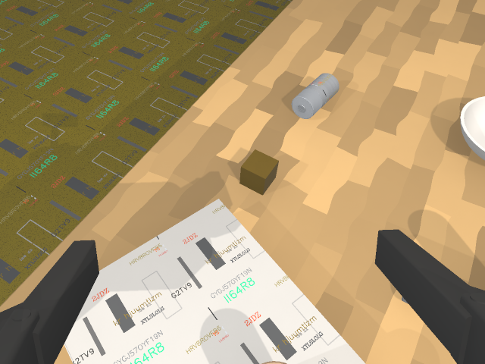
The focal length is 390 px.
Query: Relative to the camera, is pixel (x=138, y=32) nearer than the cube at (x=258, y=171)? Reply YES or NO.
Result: NO
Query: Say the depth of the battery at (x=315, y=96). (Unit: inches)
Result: 15.5 in
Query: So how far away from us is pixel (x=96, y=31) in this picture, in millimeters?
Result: 1712 mm
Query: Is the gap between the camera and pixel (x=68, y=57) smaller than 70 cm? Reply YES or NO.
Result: NO
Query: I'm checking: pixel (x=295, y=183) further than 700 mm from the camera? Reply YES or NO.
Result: NO
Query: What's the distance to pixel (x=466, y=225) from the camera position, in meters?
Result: 0.341 m
